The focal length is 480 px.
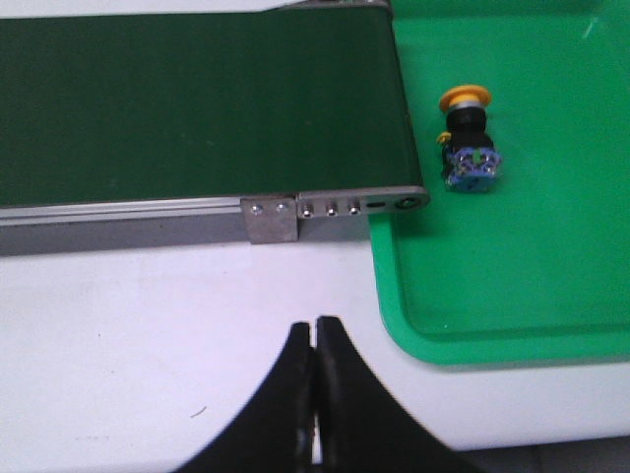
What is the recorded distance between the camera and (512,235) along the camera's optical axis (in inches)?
13.87

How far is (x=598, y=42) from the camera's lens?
0.43 meters

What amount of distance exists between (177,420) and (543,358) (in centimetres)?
22.2

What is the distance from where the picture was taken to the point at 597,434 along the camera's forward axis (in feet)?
0.99

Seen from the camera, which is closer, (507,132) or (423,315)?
(423,315)

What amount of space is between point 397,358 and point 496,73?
0.840 feet

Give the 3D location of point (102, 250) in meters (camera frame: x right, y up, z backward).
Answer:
(-0.144, -0.018, -0.336)

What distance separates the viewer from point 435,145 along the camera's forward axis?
1.249 feet

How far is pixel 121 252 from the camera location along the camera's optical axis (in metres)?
0.34

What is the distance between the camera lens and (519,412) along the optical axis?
30.4 cm

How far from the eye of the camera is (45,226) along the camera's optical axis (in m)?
0.29

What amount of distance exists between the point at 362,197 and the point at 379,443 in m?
0.23

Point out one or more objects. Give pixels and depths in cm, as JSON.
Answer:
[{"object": "green tray", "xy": [512, 247], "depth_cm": 34.8}, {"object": "button", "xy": [468, 141], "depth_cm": 34.7}]

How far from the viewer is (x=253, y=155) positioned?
0.29 metres

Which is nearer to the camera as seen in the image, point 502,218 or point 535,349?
point 535,349

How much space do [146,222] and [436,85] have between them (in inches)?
10.08

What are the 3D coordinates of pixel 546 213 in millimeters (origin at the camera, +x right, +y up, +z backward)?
(173, 9, -361)
